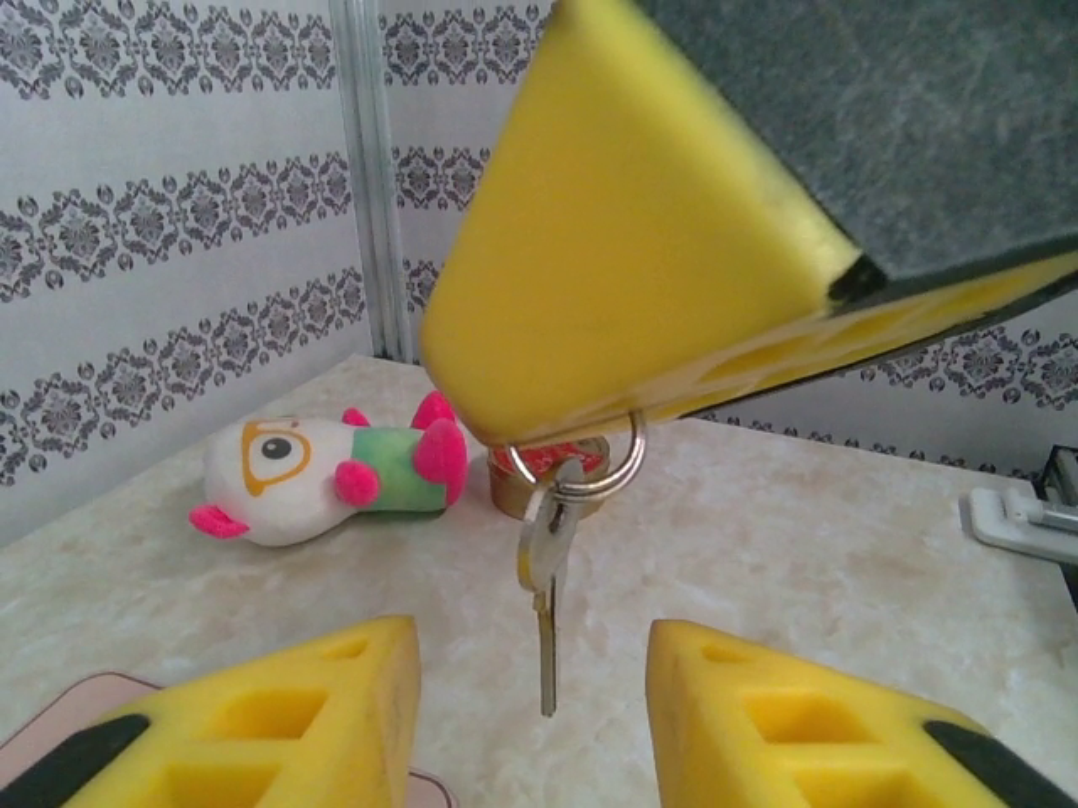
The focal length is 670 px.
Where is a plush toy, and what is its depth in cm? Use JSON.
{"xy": [287, 478], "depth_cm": 44.7}
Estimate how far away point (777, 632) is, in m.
0.406
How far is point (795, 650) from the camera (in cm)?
39.2
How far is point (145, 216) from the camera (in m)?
0.568
